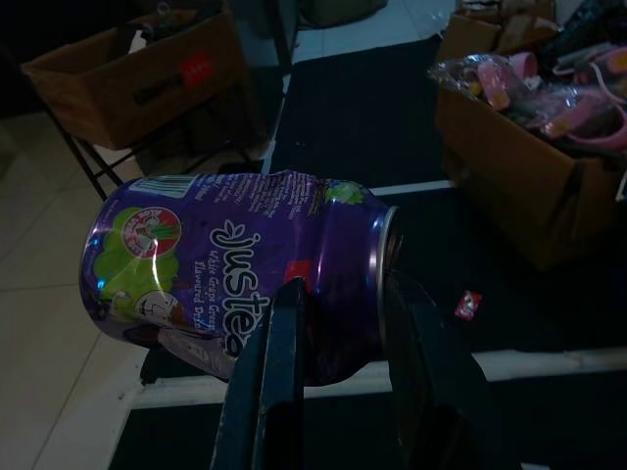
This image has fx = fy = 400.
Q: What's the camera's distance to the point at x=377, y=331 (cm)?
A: The depth is 10.7 cm.
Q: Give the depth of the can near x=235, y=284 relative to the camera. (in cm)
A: It's 11.0 cm away.
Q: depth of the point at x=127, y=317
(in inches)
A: The camera is 4.6 in from the point at x=127, y=317.
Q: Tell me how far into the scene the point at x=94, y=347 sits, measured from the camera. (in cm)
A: Roughly 106.0 cm from the viewpoint.
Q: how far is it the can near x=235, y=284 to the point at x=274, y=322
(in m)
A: Estimated: 0.032 m.
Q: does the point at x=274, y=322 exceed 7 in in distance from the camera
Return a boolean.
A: False
